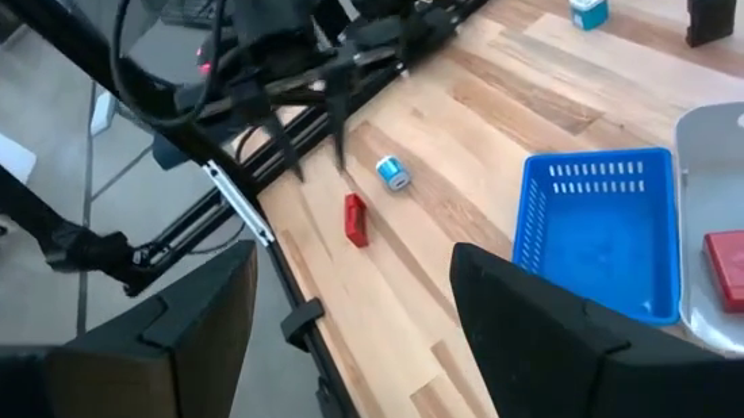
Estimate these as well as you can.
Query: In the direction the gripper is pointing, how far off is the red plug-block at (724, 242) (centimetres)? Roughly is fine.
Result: 20
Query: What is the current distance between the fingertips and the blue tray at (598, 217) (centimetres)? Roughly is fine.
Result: 41
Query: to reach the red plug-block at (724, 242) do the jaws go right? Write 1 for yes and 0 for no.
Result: 1
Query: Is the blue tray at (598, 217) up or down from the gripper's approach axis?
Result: down
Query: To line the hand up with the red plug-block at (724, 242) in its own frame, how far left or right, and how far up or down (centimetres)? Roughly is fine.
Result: 30 to the right, then 10 down
